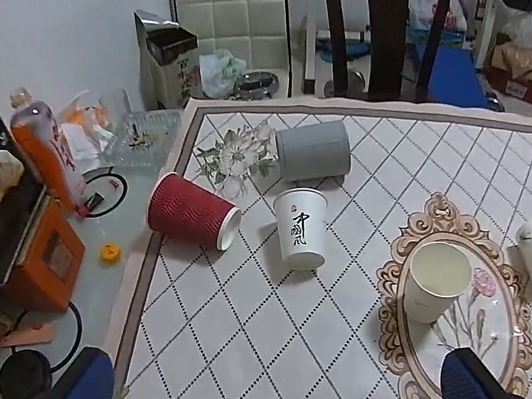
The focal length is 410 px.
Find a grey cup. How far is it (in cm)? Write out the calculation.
Position in the image: (310, 150)
Endpoints: (278, 156), (349, 146)
Size in the image = sqrt((349 - 278)^2 + (156 - 146)^2) = 72 px
True size: about 10.4 cm
Depth = focal length * true size / size in the image = 410 * 10.4 / 72 = 59.2 cm
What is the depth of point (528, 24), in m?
1.707
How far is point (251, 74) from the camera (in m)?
1.372
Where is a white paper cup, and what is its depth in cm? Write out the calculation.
Position in the image: (299, 208)
Endpoints: (300, 187), (300, 269)
Size in the image = 269 - 187 = 82 px
True size: about 10.5 cm
Depth = focal length * true size / size in the image = 410 * 10.5 / 82 = 52.5 cm
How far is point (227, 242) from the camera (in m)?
0.567
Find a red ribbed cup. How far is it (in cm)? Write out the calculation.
Position in the image: (184, 211)
Endpoints: (183, 239), (204, 189)
Size in the image = sqrt((204 - 183)^2 + (239 - 189)^2) = 54 px
True size: about 7.2 cm
Depth = focal length * true size / size in the image = 410 * 7.2 / 54 = 54.7 cm
